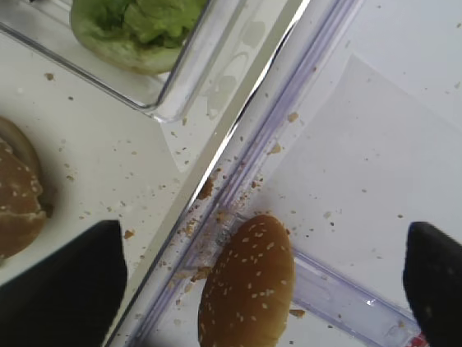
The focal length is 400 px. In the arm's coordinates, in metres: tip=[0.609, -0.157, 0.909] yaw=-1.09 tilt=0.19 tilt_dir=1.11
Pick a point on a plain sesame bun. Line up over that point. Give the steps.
Plain sesame bun: pixel (249, 287)
Going straight down, the gripper lands at: (287, 145)
Offset right in the image ≈ -0.014 m
Offset up in the image ≈ -0.055 m
Image right, in the arm's axes = (cos(yaw), sin(yaw)) = (cos(-1.09), sin(-1.09)) = (0.462, -0.887)
Image up, in the arm's axes = (-sin(yaw), cos(yaw)) = (0.887, 0.462)
Move = offset right * image right + offset up * image up = -0.014 * (0.462, -0.887) + (-0.055) * (0.887, 0.462) = (-0.055, -0.013) m
Target = tip + move = (0.609, -0.157) + (-0.055, -0.013) = (0.554, -0.170) m
Distance to move = sqrt((-0.055)^2 + (-0.013)^2) = 0.057 m
Already lined up (within 0.02 m)? 0.057 >= 0.02, so no
